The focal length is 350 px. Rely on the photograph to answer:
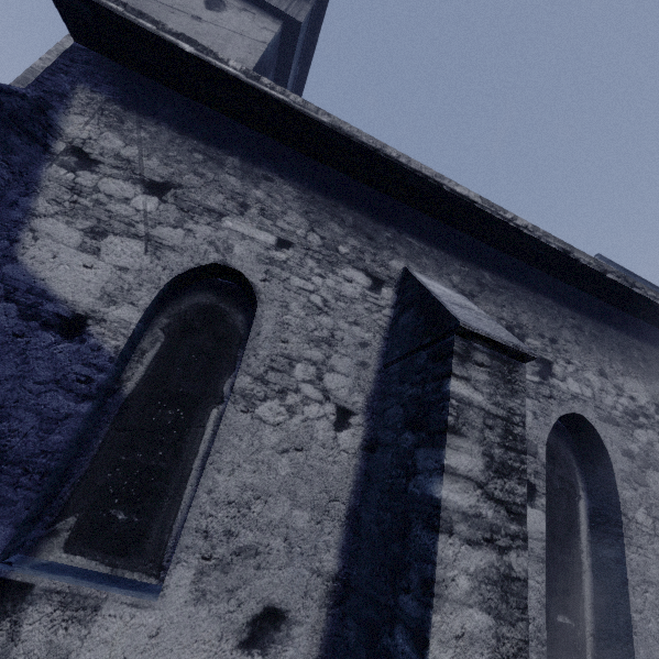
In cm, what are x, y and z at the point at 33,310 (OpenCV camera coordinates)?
(-232, -15, 281)

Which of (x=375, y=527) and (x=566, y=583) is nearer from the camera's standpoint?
(x=375, y=527)

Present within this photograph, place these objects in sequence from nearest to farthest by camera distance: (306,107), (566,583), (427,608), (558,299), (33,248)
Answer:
(427,608)
(33,248)
(306,107)
(566,583)
(558,299)

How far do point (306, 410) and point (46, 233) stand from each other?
269 centimetres

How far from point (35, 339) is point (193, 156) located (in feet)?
7.46

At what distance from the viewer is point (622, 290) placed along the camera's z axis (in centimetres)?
461

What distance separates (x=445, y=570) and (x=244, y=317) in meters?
2.69

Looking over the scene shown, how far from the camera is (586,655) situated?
368 centimetres

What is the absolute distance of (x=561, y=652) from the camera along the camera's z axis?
360 cm

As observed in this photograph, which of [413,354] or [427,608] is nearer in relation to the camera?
[427,608]

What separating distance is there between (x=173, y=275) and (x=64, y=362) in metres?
1.08

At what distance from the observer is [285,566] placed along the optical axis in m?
2.78

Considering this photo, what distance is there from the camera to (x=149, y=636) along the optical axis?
2.41m

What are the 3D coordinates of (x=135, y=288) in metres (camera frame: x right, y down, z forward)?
(-1.68, -0.36, 3.10)

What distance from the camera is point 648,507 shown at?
4.06 m

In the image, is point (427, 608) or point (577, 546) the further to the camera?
point (577, 546)

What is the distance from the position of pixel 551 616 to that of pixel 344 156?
5.41 meters

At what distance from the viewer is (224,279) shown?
3703 millimetres

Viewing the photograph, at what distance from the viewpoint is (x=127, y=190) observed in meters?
3.36

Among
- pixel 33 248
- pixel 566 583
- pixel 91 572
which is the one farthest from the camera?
pixel 566 583

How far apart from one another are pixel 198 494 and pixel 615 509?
4.50 meters

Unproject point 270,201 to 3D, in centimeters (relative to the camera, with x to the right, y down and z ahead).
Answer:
(-64, -139, 382)

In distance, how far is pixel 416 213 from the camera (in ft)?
14.6
